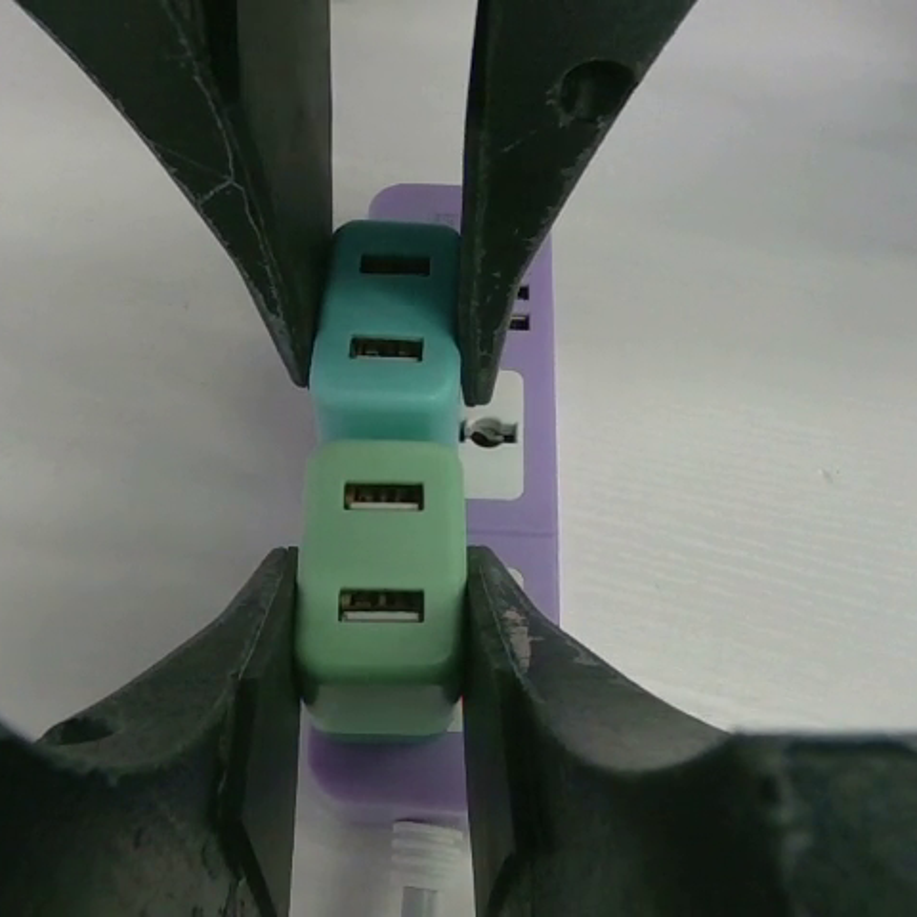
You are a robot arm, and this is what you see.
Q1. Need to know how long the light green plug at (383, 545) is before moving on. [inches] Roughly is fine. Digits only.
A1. 2

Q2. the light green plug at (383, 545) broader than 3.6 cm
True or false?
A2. False

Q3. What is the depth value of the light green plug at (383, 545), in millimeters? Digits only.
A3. 124

